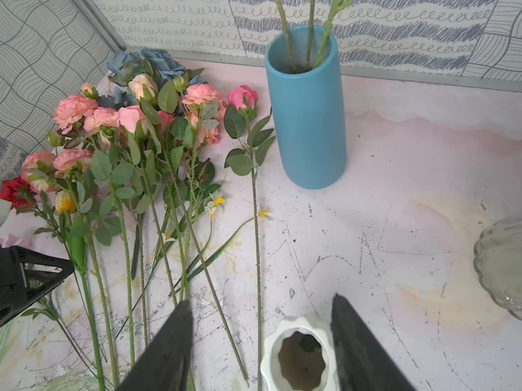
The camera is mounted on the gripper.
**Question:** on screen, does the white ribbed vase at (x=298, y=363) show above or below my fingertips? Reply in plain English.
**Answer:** In the photo, the white ribbed vase at (x=298, y=363) is below the fingertips.

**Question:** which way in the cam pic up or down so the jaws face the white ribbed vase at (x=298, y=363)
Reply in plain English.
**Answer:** The answer is down.

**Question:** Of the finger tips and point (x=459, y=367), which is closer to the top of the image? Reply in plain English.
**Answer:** The finger tips are closer to the top edge than point (x=459, y=367).

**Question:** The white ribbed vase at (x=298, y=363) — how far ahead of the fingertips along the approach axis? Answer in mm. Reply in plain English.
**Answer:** 52 millimetres more.

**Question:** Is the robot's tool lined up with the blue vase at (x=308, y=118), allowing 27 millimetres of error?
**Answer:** no

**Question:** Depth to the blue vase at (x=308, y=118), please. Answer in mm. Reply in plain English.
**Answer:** The camera is 294 millimetres from the blue vase at (x=308, y=118).

